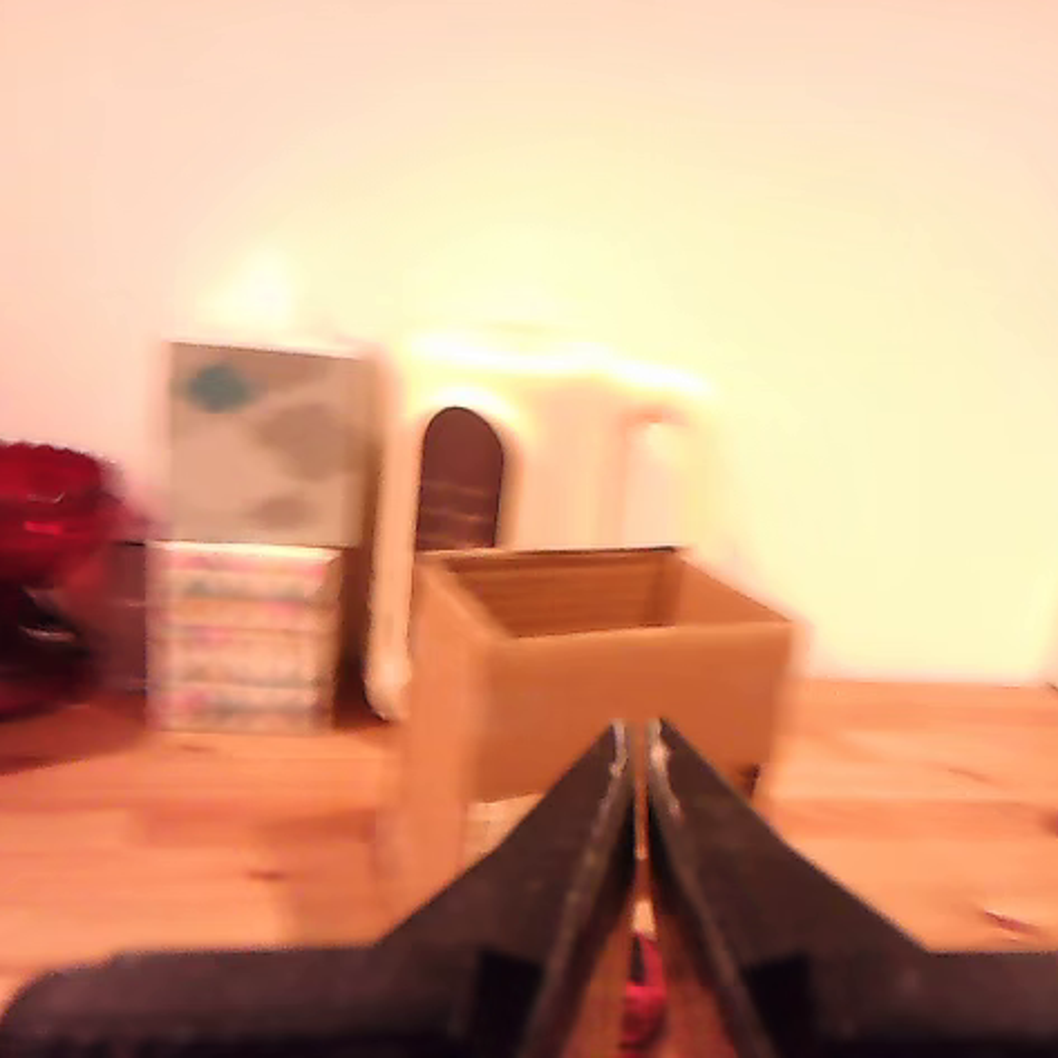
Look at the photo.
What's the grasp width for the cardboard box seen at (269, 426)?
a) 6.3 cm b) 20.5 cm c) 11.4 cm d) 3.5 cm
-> c
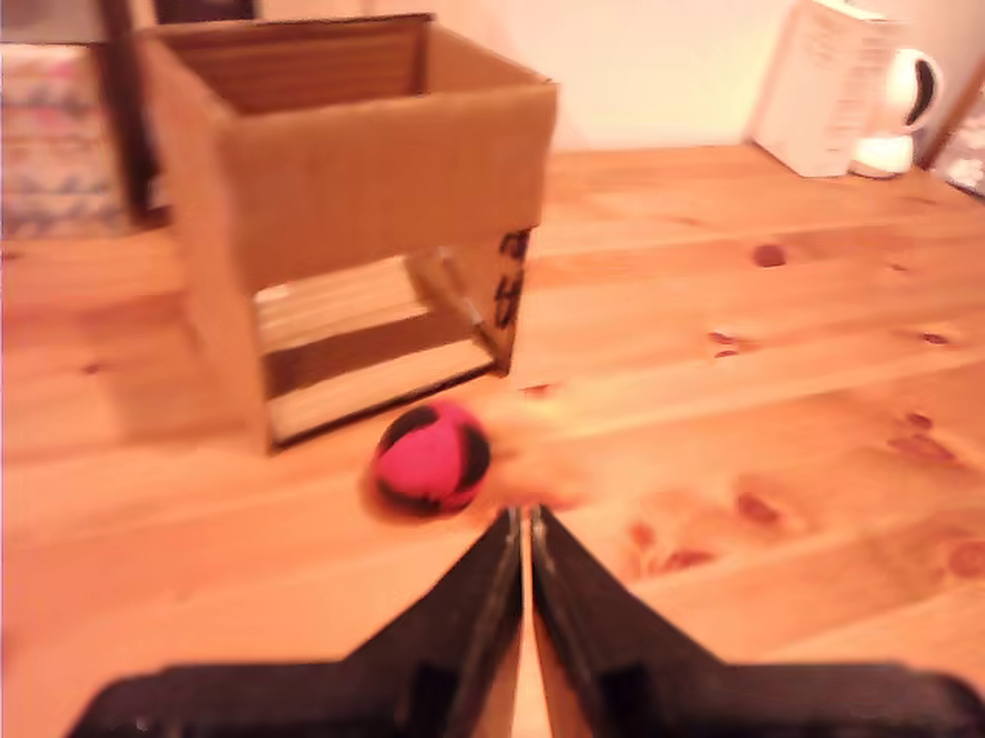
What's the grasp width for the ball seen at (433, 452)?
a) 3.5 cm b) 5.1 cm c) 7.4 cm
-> b
